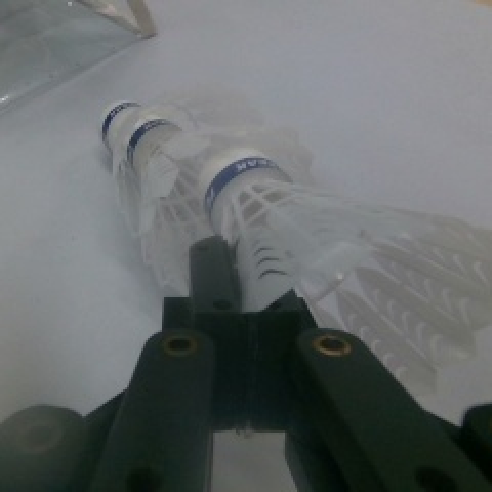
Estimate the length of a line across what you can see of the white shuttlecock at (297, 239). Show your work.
Real size ≈ 14.0 cm
Edge pixels: (115, 161), (490, 323)
Size in the image = √((490 - 115)² + (323 - 161)²) = 408 px
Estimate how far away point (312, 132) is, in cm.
20.9
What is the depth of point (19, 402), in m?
0.144
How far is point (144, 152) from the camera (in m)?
0.167
